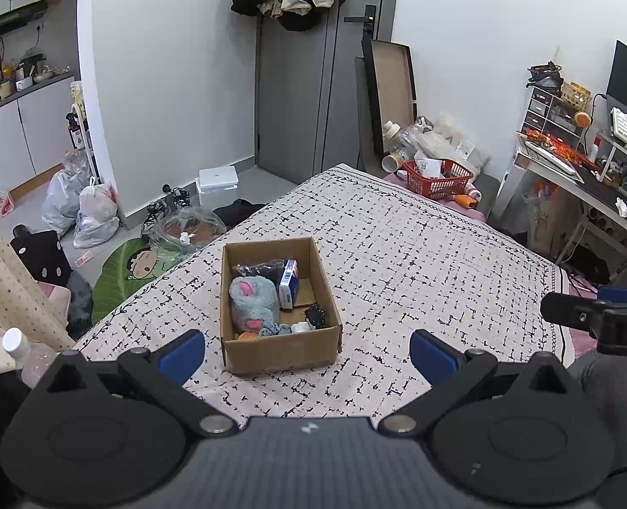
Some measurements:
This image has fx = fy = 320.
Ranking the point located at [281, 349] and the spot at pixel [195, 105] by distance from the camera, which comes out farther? The spot at pixel [195, 105] is more distant.
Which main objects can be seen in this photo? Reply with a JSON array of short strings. ["cardboard box", "plush toy", "patterned cloth", "red basket", "plastic bags", "desk", "door", "robot arms"]
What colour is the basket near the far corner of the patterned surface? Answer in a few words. Red
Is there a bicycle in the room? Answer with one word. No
